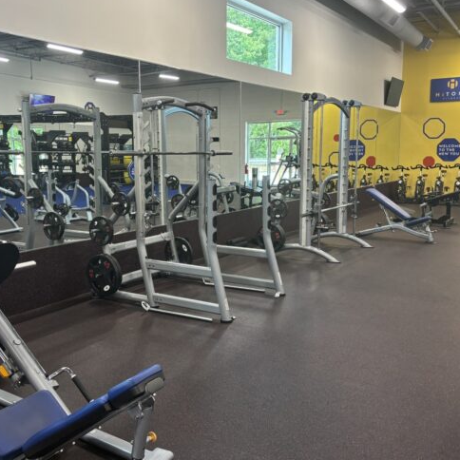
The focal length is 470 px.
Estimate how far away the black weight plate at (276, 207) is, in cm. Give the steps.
Edge pixels: (277, 198), (277, 219)
Real size: about 28.4 cm
Size in the image = 219 - 198 = 21 px
Distance from the camera = focal length * real size / size in the image = 470 * 28.4 / 21 = 635.6 cm
